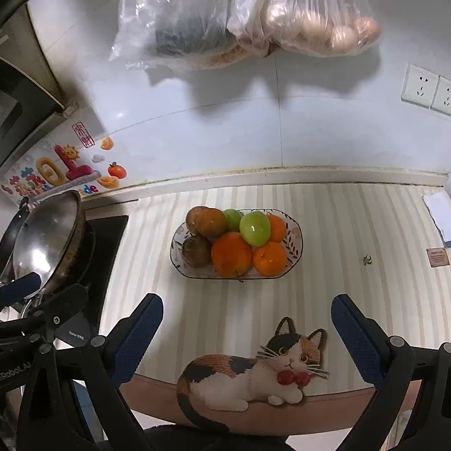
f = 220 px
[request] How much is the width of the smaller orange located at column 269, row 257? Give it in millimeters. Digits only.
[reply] 60
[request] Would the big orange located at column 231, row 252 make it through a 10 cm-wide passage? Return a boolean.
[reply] True
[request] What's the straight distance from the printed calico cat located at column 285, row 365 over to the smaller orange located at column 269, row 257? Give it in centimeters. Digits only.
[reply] 19.7
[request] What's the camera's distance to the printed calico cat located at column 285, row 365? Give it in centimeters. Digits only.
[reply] 32.3
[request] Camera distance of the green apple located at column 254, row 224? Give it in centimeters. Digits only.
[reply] 36.1
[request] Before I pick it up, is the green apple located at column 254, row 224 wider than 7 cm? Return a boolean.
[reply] False
